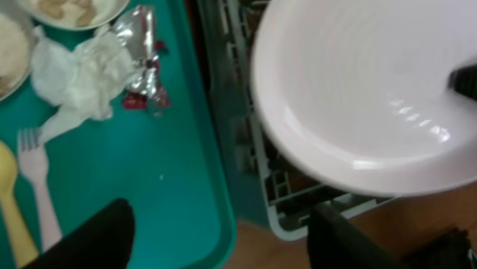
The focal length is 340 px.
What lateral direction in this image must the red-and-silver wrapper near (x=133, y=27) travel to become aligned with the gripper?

Right

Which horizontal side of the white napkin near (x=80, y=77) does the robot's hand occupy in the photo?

Right

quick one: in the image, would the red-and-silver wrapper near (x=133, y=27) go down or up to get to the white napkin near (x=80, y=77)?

Down

